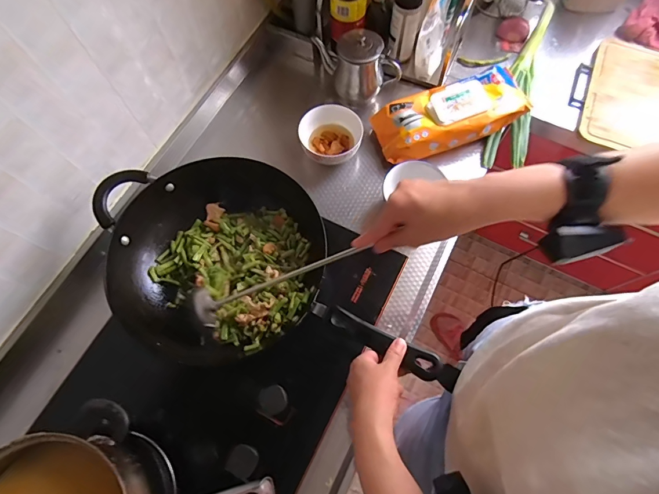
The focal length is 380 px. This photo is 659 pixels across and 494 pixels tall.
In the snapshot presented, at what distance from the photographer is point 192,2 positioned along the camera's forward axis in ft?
2.25

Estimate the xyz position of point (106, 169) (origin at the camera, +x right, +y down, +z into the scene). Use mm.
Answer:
(-386, -134, 655)

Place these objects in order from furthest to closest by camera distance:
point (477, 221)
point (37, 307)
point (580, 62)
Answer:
1. point (580, 62)
2. point (37, 307)
3. point (477, 221)

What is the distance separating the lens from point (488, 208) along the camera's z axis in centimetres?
36.5

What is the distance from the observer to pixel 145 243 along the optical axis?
61.6cm

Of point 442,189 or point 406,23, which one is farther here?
point 406,23

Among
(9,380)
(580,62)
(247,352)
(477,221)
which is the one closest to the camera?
(477,221)

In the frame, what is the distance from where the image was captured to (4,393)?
77.5cm

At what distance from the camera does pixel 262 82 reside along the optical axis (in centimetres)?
99.4

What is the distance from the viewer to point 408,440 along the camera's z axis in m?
0.59

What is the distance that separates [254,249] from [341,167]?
0.924 feet

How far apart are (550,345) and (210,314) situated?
1.382 ft

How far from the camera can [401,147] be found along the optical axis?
29.04 inches

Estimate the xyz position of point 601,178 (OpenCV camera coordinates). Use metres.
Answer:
(0.246, -0.062, 0.343)

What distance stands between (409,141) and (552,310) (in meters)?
0.43

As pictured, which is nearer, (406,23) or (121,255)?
(121,255)

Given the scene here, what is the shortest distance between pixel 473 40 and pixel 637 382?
37.63 inches

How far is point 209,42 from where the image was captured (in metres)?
0.76

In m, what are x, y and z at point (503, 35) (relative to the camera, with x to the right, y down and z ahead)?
(0.419, -0.511, 0.913)

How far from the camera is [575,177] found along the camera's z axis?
34.6 centimetres

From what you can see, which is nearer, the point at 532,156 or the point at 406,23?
the point at 406,23

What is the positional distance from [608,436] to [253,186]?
1.838ft

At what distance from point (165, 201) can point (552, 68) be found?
98.5 centimetres
